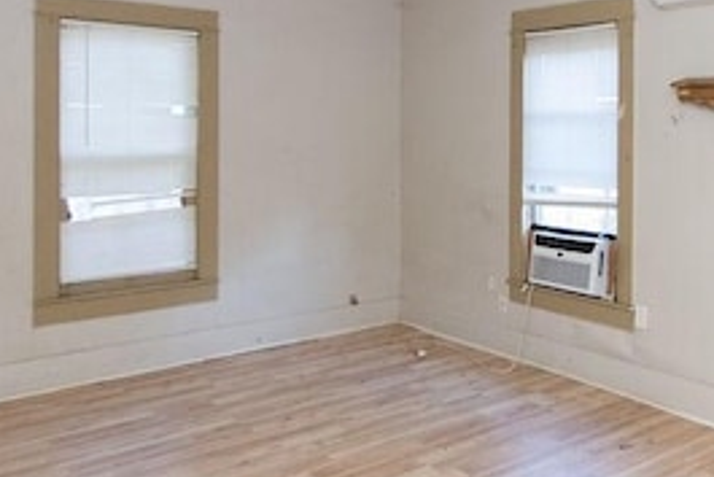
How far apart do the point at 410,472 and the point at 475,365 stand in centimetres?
160

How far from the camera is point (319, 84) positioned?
588cm

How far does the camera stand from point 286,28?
18.7 ft

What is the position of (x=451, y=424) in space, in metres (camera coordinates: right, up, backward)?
(0.50, -0.93, -4.29)

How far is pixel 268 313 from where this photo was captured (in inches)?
232

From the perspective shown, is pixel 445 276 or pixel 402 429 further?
pixel 445 276

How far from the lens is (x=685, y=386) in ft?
13.6

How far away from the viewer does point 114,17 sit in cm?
514

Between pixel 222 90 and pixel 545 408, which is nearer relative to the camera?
pixel 545 408

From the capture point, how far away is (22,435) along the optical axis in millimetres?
4558

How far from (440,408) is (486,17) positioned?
8.35ft

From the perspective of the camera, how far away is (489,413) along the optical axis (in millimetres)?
4399

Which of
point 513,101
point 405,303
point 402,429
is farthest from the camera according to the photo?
point 405,303

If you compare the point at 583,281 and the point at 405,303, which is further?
the point at 405,303

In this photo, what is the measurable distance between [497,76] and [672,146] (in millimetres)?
1521

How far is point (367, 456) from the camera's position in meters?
3.96

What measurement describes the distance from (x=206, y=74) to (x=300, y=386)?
2054mm

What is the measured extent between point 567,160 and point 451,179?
112 cm

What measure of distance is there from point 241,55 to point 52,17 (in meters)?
1.11

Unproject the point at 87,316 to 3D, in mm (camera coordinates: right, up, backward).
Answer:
(-1508, -418, -5329)

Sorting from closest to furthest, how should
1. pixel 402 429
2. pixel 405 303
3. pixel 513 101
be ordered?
1. pixel 402 429
2. pixel 513 101
3. pixel 405 303

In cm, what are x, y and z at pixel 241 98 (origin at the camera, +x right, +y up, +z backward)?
(-73, 95, -562)

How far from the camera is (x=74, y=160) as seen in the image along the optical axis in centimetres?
522
